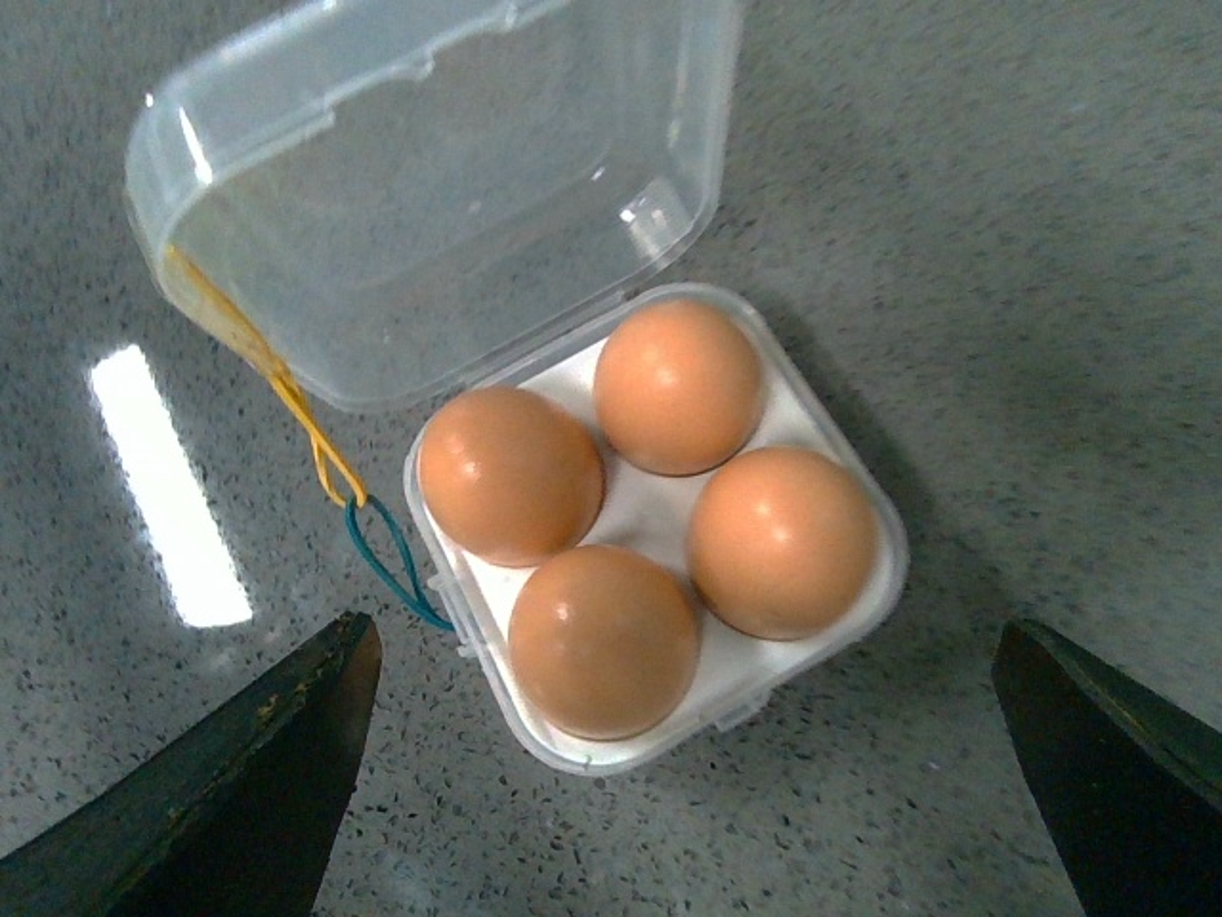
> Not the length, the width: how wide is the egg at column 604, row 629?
4.0 cm
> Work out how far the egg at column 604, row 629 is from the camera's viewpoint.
14.9 cm
